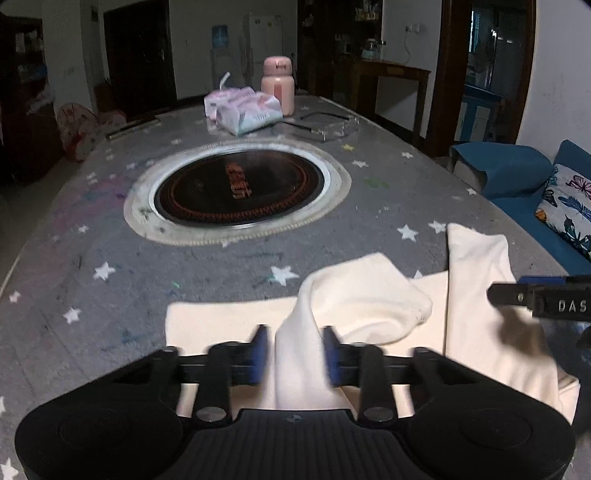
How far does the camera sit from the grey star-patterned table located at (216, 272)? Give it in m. Looking through the camera, the grey star-patterned table located at (216, 272) is about 0.243 m away.
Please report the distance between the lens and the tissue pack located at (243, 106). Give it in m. The z-distance from the camera to the tissue pack located at (243, 106) is 0.522 m.
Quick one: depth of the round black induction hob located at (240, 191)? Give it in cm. From the viewpoint of this photo, the round black induction hob located at (240, 191) is 36.4 cm away.
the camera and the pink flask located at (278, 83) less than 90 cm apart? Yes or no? yes
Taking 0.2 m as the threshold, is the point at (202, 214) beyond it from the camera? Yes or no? yes
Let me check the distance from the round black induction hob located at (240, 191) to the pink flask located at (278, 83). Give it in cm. The straight-line distance between the round black induction hob located at (240, 191) and the pink flask located at (278, 83) is 37.4 cm.
